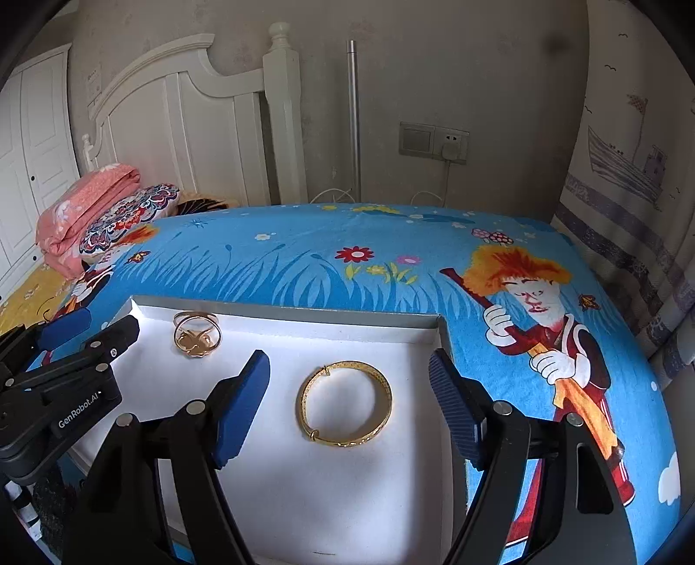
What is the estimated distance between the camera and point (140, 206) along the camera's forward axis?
1.746ft

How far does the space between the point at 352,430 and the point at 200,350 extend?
13.2cm

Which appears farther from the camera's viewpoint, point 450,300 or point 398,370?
point 450,300

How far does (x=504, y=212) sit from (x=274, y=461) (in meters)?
0.738

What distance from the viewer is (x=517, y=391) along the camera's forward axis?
0.525 feet

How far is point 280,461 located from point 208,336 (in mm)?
115

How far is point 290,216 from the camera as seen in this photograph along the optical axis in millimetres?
371

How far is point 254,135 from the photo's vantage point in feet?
2.098

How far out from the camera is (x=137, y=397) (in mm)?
154

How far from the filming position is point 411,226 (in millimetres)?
345

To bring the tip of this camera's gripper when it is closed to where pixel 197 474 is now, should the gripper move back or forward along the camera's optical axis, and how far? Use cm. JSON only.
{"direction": "back", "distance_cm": 8.4}

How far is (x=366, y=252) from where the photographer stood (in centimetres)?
30.0

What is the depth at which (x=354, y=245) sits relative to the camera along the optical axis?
0.312m

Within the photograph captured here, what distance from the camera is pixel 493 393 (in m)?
0.162

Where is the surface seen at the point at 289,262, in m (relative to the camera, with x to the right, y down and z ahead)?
(-0.066, -0.028, 0.291)

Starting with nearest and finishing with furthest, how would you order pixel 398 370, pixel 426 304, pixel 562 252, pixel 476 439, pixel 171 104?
1. pixel 476 439
2. pixel 398 370
3. pixel 426 304
4. pixel 562 252
5. pixel 171 104

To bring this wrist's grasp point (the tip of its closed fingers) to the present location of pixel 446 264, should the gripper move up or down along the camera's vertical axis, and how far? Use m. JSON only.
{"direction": "up", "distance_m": 0.061}

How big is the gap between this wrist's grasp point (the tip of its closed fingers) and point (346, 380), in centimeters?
5.2

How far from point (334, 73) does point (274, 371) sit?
69.2 cm

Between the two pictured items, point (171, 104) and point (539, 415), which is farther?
point (171, 104)

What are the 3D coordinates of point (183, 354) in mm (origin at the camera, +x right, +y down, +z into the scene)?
(-139, 56, 189)

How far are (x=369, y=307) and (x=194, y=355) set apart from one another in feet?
0.504

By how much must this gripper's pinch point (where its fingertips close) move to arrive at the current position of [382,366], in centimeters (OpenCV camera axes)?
(2.1, 1.8, 5.2)

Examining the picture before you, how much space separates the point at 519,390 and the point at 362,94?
2.238 ft

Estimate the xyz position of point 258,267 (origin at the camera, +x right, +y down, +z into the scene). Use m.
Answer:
(-0.101, -0.022, 0.285)

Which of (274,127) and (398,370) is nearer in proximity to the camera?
(398,370)

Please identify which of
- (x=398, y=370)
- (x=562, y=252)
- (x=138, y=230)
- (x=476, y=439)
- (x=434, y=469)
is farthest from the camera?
(x=138, y=230)
